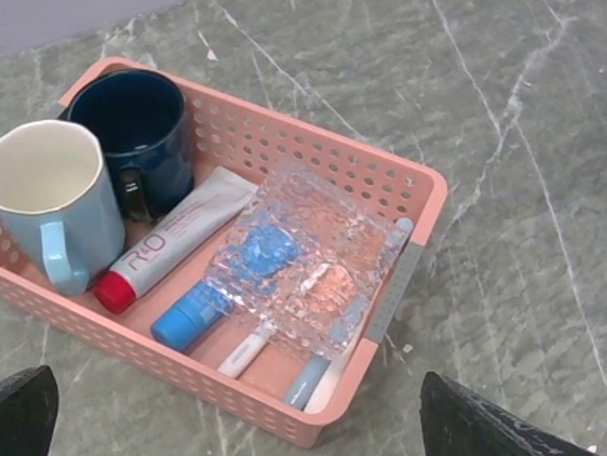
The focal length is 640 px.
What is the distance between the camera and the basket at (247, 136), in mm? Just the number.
509
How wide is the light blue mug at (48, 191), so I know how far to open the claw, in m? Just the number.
0.076
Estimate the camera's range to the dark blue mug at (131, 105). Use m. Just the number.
0.513
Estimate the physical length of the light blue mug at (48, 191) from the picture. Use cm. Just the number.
11.4
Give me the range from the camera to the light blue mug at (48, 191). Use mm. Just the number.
460
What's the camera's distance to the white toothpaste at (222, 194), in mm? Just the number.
531
